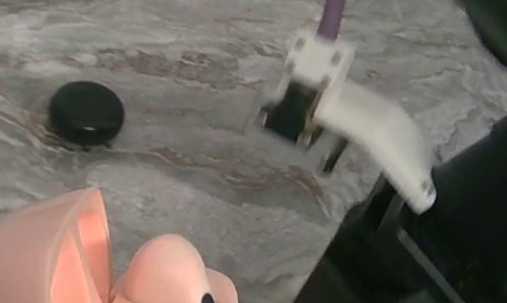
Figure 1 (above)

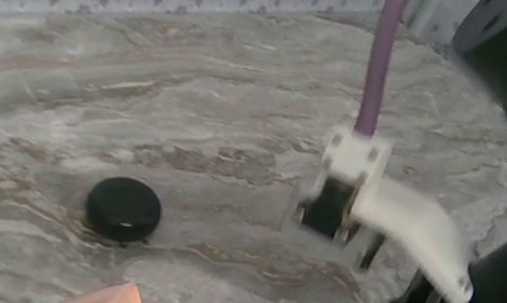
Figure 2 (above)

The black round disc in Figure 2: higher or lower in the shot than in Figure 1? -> lower
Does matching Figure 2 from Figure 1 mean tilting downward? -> no
